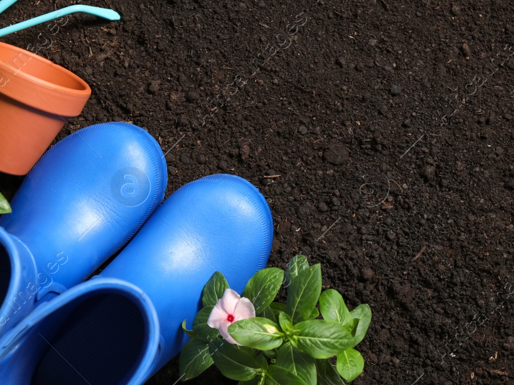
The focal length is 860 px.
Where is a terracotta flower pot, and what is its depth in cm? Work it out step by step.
Pixel: (19, 104)
Opposite edges: (15, 46), (22, 174)
Apparent span = sqrt((22 - 15)**2 + (174 - 46)**2) = 128 px
Real span ~ 7.4 cm
Depth = focal length * real span / apparent span = 860 * 7.4 / 128 = 49.7 cm
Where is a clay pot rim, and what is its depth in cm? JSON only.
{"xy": [27, 82], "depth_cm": 47.5}
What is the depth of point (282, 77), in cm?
54.5
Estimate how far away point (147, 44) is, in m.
0.548
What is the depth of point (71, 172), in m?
0.513
